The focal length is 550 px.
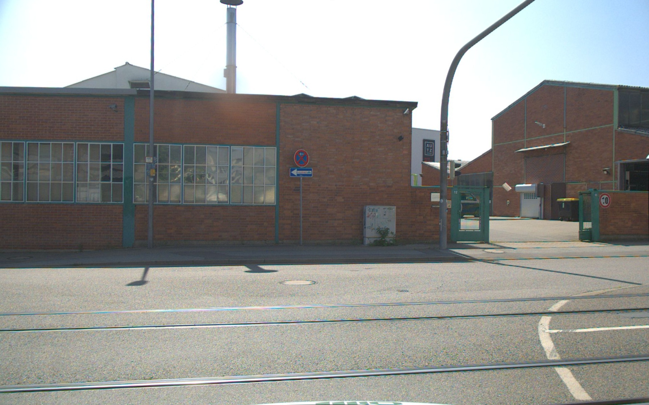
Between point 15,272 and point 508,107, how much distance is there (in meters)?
35.1

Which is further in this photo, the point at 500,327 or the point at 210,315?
the point at 210,315

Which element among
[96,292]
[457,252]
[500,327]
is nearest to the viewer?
[500,327]

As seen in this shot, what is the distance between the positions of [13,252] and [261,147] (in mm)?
8998

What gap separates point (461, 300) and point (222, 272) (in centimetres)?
661

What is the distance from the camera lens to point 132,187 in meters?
18.6

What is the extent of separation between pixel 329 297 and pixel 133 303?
121 inches

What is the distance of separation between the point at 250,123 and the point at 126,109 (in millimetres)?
4190

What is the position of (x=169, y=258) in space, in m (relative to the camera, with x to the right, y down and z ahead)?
(-4.65, 1.64, 15.87)

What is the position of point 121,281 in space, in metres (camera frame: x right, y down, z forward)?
(-4.27, 1.62, 11.20)

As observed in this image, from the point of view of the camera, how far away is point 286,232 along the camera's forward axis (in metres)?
19.6

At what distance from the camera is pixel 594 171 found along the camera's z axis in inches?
1268

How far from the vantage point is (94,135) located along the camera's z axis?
60.8ft

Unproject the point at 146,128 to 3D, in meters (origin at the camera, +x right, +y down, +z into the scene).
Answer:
(-6.29, -2.32, 18.70)

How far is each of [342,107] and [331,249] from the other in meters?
5.11

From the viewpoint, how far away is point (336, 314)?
745cm

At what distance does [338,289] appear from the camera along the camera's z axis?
32.6 feet

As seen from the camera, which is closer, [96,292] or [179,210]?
[96,292]

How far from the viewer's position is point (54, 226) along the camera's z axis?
18.4 m

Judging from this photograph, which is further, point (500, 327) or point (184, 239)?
point (184, 239)

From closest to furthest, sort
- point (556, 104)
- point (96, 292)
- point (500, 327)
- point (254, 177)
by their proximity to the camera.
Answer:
point (500, 327) < point (96, 292) < point (254, 177) < point (556, 104)

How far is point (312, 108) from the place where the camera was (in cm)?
1970

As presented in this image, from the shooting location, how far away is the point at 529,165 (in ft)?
125
